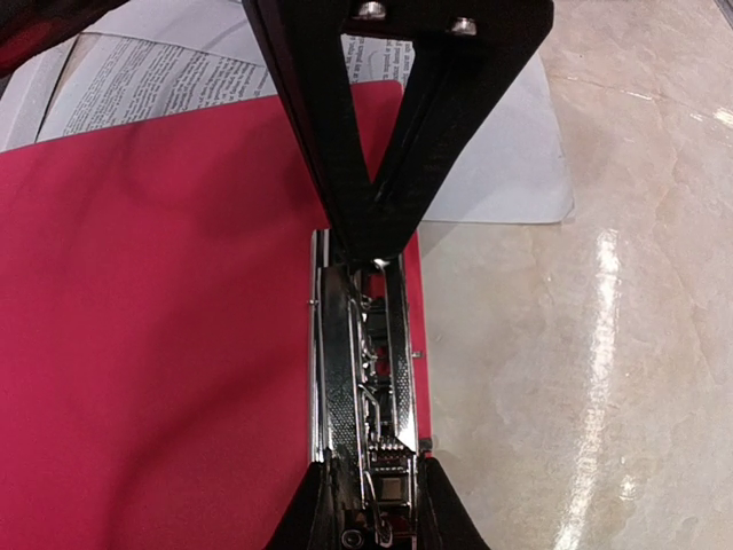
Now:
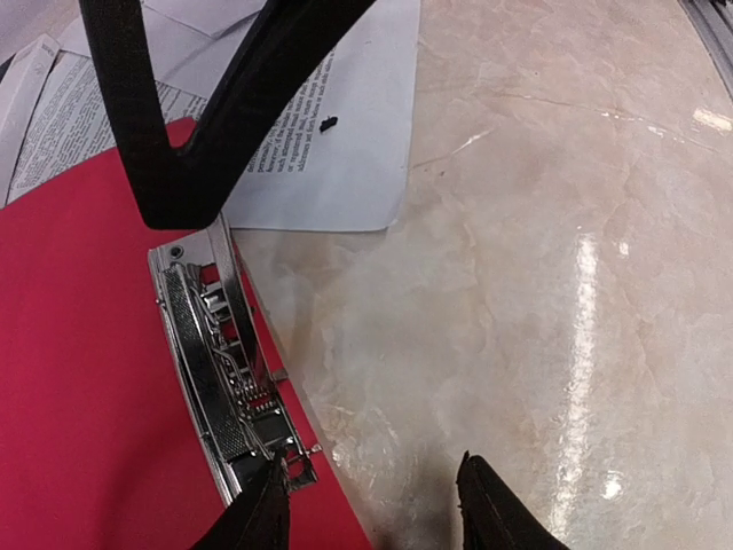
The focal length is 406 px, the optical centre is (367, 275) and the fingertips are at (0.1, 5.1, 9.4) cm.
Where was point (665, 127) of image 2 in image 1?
[707, 115]
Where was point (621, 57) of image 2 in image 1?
[660, 45]
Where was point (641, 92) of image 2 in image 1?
[682, 79]
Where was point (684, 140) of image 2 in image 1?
[725, 128]
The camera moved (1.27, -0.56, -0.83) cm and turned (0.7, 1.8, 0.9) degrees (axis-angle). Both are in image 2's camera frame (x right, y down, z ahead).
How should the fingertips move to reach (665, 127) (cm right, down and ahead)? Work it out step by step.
Match in image 1: (707, 115)
Lens distortion: too large to triangulate
Depth ≈ 14.3 cm
Right of the camera ≈ 13.8 cm
Down from the camera ≈ -6.8 cm
From the fingertips = (right, down, depth) − fingertips = (13.8, -6.8, 14.3) − (0.1, 5.1, 9.4) = (13.7, -11.9, 4.9) cm
Between the fingers? no
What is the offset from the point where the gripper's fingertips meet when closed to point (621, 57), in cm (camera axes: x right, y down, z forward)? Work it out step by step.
Match in image 1: (660, 45)
Lens distortion: too large to triangulate
Depth ≈ 16.2 cm
Right of the camera ≈ 13.3 cm
Down from the camera ≈ -11.4 cm
From the fingertips = (right, down, depth) − fingertips = (13.3, -11.4, 16.2) − (0.1, 5.1, 9.4) = (13.2, -16.5, 6.8) cm
Between the fingers? no
